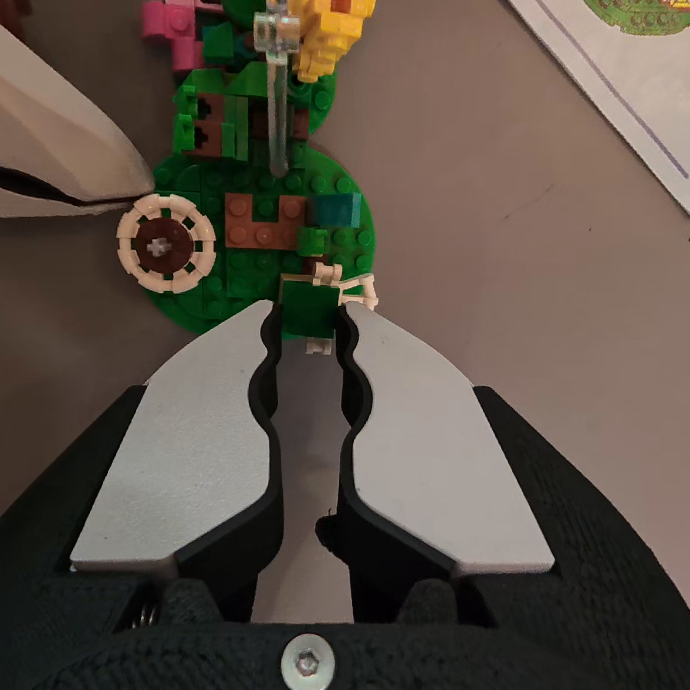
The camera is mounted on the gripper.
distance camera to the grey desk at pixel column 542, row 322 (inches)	6.9
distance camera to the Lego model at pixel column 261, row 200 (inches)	5.5
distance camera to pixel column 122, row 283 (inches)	6.0
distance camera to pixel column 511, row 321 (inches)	6.9
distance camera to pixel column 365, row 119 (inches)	5.8
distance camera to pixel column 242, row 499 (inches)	2.8
